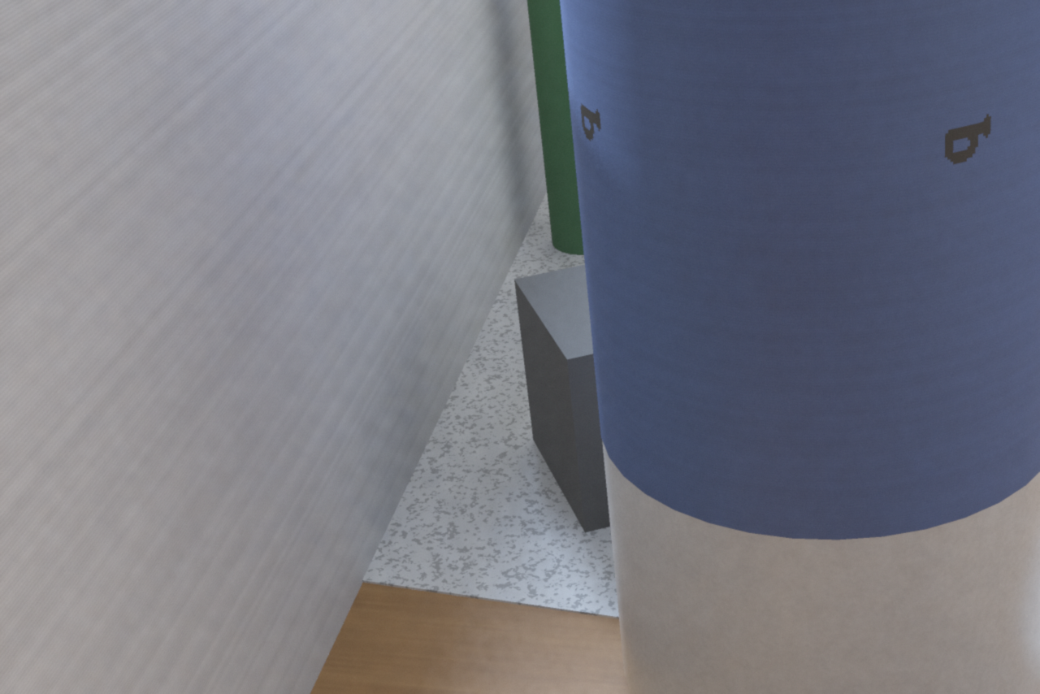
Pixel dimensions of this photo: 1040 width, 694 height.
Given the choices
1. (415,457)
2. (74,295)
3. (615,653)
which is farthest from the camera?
(415,457)

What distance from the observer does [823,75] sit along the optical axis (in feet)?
0.525

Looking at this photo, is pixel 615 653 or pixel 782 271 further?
pixel 615 653

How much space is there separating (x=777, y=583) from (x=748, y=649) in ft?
0.038

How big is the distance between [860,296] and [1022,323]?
0.073 feet

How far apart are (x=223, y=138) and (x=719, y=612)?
8.7cm

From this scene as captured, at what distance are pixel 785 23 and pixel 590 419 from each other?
0.107m

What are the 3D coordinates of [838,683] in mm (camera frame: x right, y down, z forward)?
(39, 42, 196)

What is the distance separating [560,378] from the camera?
0.842 ft

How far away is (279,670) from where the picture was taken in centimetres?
22.3

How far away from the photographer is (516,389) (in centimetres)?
31.0

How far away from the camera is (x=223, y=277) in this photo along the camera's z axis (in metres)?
0.204

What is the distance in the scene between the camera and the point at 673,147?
0.560 ft

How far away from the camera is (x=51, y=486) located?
162 mm

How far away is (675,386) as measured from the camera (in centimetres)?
18.6

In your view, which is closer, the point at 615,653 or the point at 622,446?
the point at 622,446

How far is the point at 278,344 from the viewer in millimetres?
222

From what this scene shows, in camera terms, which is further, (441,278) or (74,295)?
(441,278)

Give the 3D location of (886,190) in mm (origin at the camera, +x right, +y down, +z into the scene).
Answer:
(38, -16, 166)

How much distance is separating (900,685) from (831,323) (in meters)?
0.052

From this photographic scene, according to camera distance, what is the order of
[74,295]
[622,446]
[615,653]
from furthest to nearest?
[615,653] > [622,446] > [74,295]

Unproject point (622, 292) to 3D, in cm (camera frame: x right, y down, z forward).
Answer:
(1.2, -0.6, 18.7)

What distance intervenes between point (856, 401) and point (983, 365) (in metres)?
0.015
